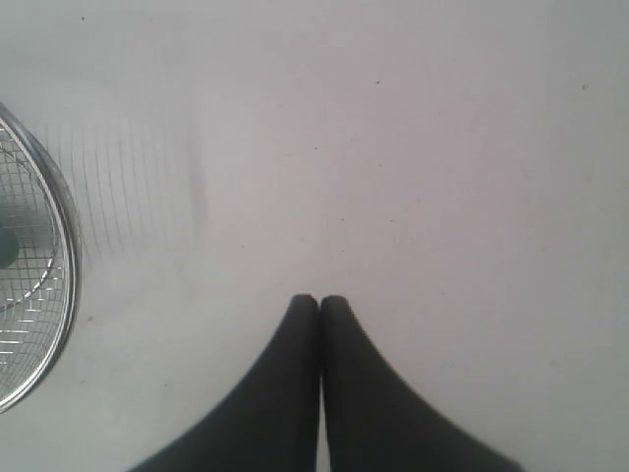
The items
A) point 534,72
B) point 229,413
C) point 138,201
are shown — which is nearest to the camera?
point 229,413

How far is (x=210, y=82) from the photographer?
26.5 cm

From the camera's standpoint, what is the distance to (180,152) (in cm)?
27.5

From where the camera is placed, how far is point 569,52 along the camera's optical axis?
0.245m

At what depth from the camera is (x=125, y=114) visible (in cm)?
27.3

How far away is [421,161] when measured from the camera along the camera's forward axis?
0.863 feet

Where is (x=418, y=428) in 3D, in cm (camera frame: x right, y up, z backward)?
(1.4, -2.9, -6.6)

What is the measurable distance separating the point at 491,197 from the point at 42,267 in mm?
261

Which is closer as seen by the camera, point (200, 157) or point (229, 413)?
point (229, 413)

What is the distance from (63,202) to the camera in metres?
0.222

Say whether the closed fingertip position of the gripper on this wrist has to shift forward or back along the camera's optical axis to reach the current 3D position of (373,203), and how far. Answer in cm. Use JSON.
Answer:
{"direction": "forward", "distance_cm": 15.0}

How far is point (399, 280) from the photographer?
0.910 ft

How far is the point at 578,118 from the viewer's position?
251 mm

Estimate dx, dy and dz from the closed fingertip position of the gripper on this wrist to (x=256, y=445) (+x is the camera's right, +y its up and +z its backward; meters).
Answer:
(-0.009, 0.004, 0.058)

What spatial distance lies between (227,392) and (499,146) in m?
0.215

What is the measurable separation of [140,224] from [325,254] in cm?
11.1

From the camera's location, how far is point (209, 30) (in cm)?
25.9

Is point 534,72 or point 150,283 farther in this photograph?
point 150,283

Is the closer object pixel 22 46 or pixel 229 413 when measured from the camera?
pixel 229 413

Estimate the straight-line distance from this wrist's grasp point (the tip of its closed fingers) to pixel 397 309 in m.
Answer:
0.169

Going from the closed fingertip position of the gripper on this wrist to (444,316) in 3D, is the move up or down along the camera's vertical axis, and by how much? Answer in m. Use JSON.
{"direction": "down", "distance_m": 0.025}

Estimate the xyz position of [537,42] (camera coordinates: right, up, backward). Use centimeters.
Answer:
(11.3, 8.6, -24.6)

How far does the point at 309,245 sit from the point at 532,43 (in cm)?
15.6

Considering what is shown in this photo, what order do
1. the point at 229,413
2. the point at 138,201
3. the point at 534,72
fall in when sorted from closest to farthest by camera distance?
the point at 229,413, the point at 534,72, the point at 138,201

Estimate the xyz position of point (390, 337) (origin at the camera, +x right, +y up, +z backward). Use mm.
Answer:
(46, -72, -285)

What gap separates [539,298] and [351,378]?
0.743ft

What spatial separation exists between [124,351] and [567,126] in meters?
0.285
